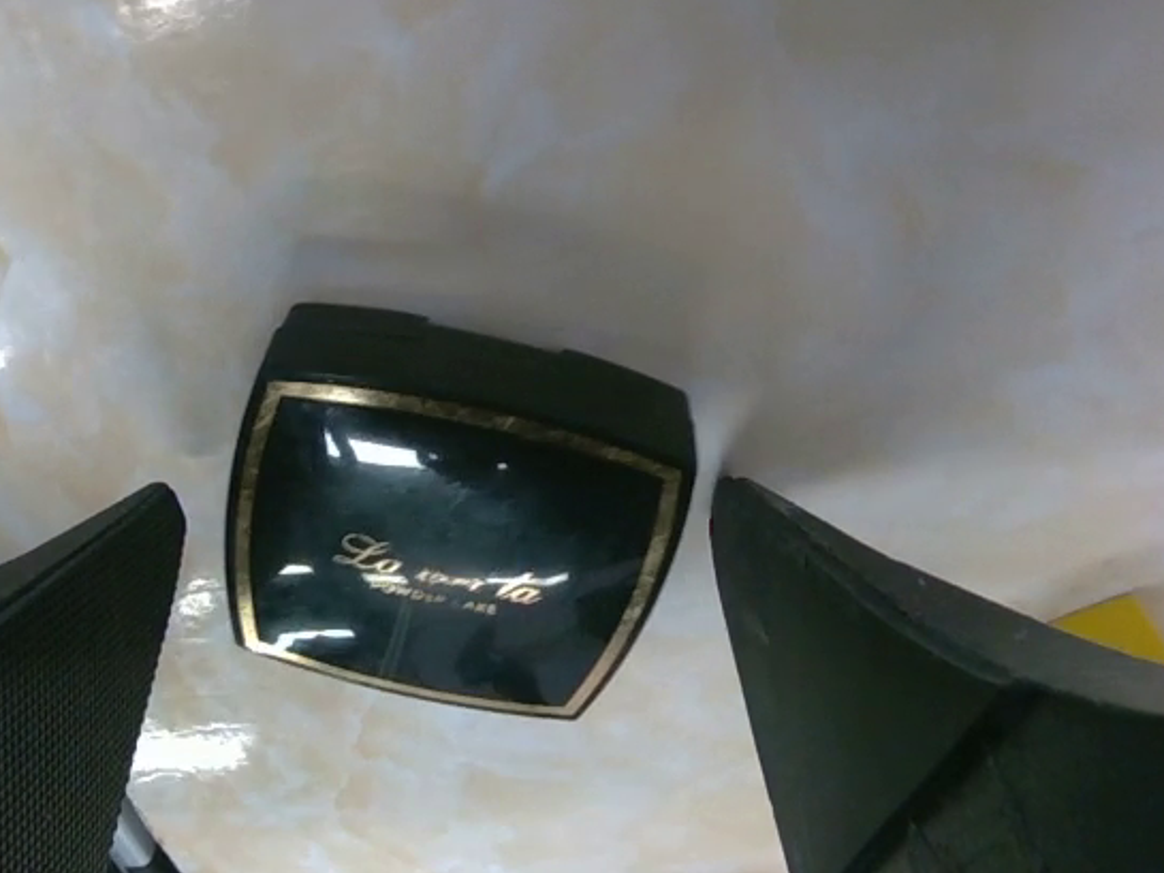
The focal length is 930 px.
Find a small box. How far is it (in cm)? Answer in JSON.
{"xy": [466, 468], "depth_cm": 12.8}
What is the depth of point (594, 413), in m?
0.127
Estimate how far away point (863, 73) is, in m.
0.110
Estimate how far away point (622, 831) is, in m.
0.208
